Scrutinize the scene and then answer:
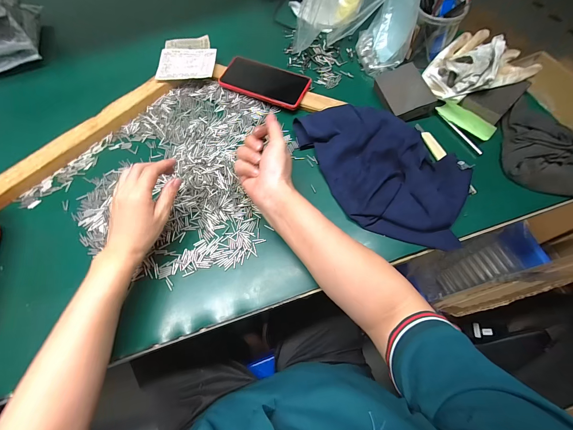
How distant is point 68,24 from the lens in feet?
2.781

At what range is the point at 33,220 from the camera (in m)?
0.425

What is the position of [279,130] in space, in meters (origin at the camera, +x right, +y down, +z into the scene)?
(-0.010, -0.111, 0.343)

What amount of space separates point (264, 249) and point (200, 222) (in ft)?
0.360

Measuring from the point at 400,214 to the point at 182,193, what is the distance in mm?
339

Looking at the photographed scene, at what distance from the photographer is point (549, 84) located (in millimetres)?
849

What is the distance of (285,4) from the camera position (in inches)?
23.23

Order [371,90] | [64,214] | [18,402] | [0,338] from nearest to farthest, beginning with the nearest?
[18,402] → [0,338] → [64,214] → [371,90]

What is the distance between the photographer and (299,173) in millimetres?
436

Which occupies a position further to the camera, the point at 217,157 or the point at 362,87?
the point at 362,87

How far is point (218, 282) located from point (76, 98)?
549 millimetres

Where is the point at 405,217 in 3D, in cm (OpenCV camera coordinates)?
(17.0, 0.3, 37.6)

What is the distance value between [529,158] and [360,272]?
34.0 cm

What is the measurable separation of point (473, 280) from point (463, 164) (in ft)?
1.103

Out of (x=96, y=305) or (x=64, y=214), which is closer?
(x=96, y=305)

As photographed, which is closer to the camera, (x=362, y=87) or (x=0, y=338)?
(x=0, y=338)

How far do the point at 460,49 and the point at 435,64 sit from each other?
5.9 cm

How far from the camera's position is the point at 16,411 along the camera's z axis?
0.783 ft

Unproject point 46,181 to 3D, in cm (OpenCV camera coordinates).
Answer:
(-41.2, -5.8, 45.3)

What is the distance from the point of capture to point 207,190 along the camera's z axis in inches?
16.44

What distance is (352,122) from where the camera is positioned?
0.420m

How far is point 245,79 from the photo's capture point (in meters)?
0.580

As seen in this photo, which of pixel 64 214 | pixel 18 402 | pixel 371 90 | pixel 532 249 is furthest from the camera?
pixel 532 249
